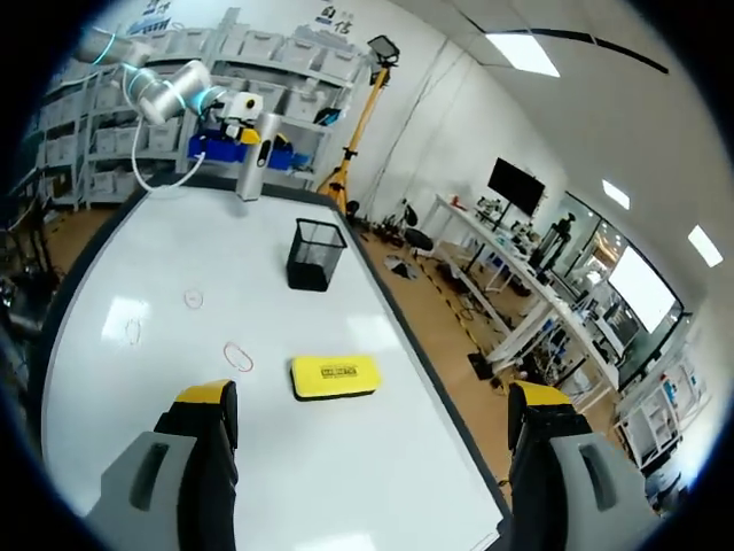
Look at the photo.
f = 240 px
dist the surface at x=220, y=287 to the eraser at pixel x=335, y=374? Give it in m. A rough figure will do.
0.2 m
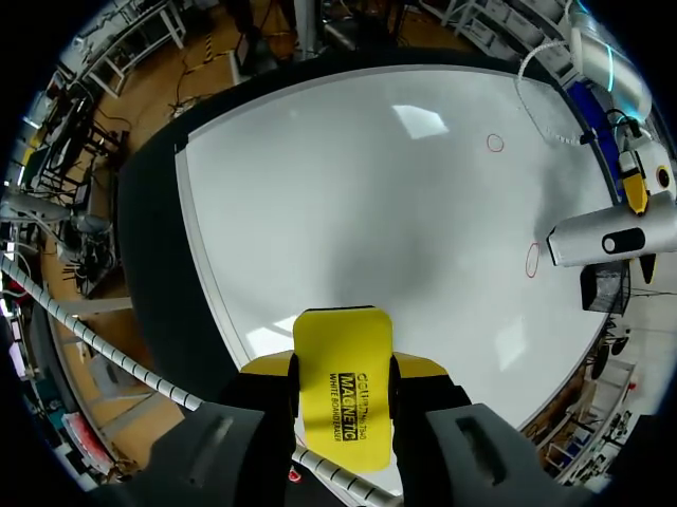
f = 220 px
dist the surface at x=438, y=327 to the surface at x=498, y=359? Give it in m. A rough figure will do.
0.1 m
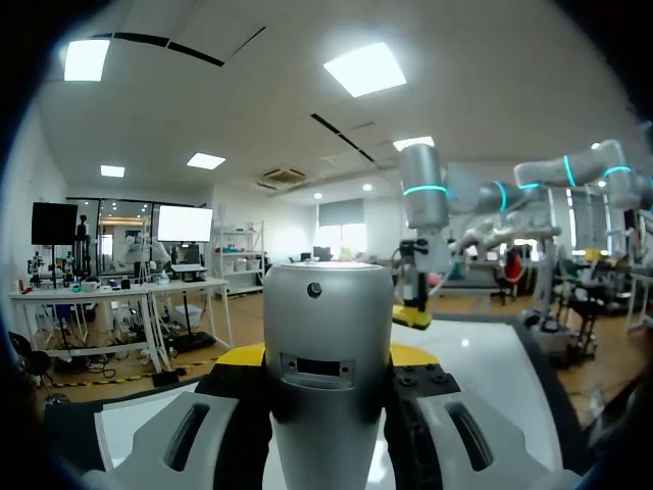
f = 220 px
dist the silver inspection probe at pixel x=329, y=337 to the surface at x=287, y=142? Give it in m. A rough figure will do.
3.3 m
